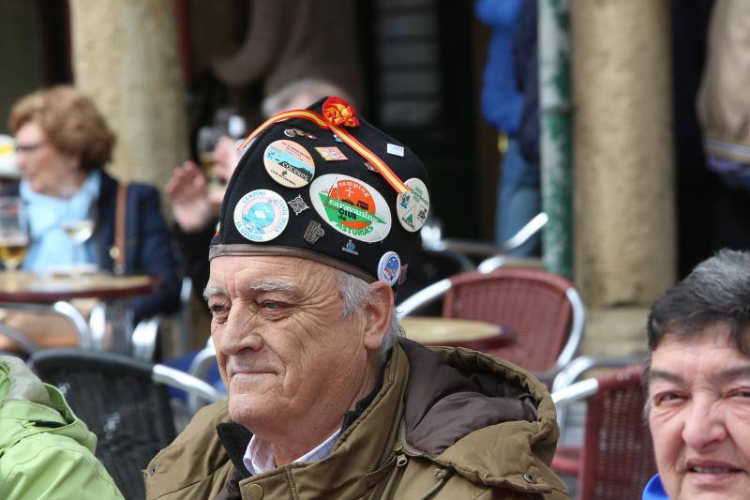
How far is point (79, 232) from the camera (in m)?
11.323
